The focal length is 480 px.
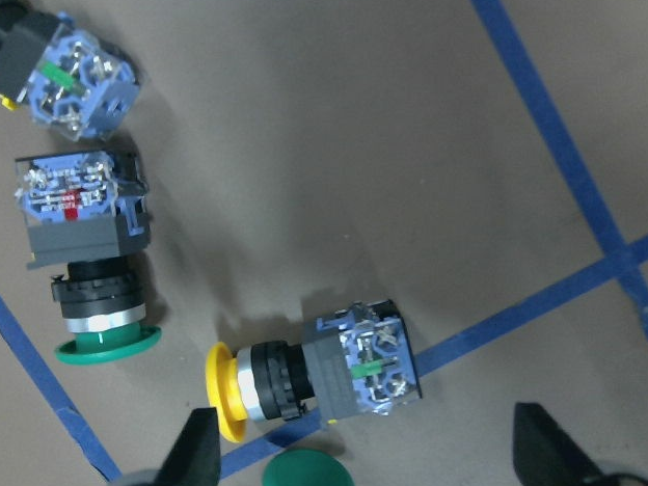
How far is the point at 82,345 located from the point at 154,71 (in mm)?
110

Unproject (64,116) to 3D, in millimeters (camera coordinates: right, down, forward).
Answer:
(-90, -44, 167)

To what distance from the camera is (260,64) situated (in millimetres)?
191

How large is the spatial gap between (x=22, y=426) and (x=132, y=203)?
0.396ft

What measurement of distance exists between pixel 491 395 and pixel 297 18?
0.178 m

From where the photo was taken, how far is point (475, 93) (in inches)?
7.53

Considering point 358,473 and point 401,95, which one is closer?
point 401,95

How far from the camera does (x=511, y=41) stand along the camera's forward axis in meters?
0.188

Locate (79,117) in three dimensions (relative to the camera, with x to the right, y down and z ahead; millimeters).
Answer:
(-85, -43, 167)

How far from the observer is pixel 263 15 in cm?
18.8

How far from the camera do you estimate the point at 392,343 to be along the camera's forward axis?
17.9cm

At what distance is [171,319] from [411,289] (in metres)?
0.104

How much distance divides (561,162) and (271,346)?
0.137 metres

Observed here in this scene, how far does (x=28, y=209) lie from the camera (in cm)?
17.1

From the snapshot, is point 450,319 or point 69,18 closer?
point 69,18

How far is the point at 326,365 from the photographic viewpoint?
0.581 feet

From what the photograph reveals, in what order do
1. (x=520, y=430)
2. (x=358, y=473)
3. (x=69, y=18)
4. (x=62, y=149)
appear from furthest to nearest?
(x=358, y=473) → (x=62, y=149) → (x=69, y=18) → (x=520, y=430)

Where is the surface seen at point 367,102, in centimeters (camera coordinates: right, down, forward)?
(1.7, -5.6, 19.3)

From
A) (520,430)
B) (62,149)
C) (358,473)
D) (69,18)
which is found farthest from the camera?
(358,473)

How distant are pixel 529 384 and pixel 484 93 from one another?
125 millimetres

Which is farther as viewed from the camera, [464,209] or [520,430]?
[464,209]

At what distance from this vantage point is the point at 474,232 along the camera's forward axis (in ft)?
0.657

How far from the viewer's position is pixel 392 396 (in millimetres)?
181
